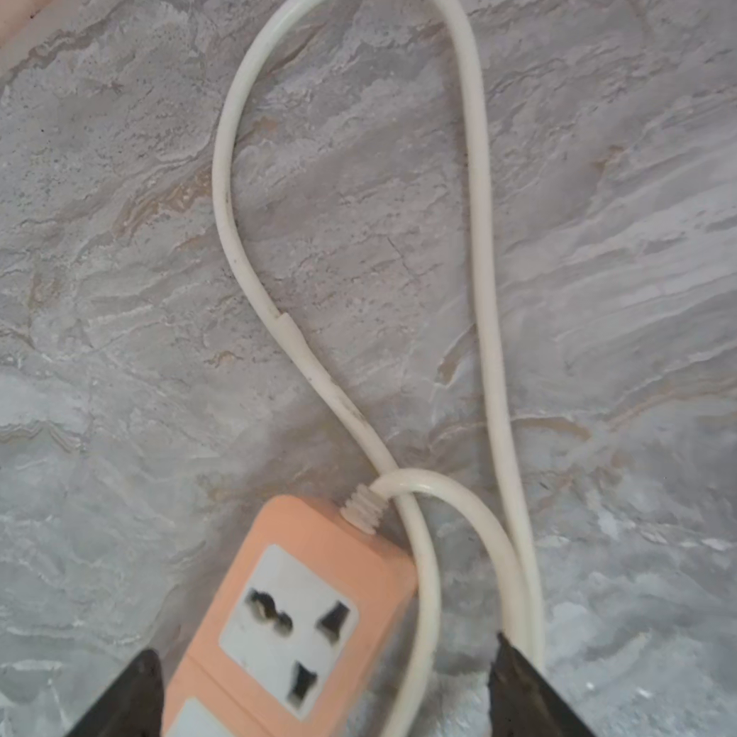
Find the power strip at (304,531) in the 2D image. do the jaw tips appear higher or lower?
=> The jaw tips are lower in the 2D image.
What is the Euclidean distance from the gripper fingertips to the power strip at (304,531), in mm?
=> I'd put it at 52 mm.
